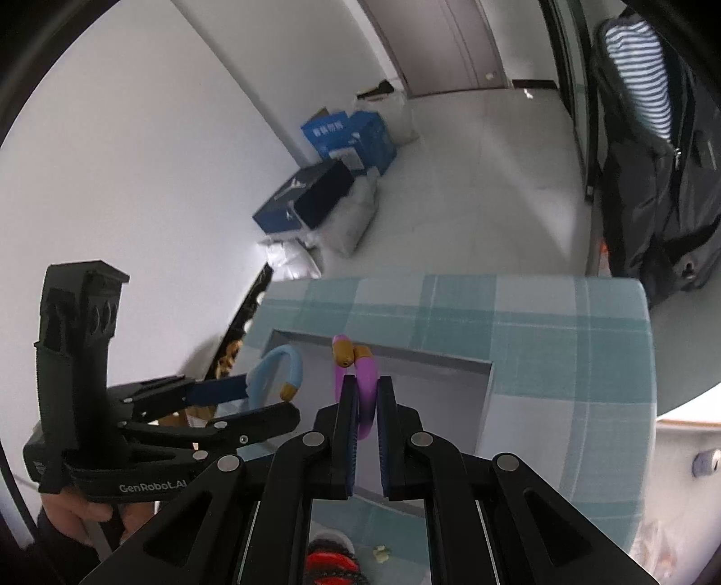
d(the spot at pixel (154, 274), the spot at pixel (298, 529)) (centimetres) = 98
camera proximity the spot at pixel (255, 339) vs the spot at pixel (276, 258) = spot at pixel (255, 339)
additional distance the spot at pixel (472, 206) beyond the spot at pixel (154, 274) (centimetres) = 17
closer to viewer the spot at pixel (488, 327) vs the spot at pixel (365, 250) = spot at pixel (488, 327)
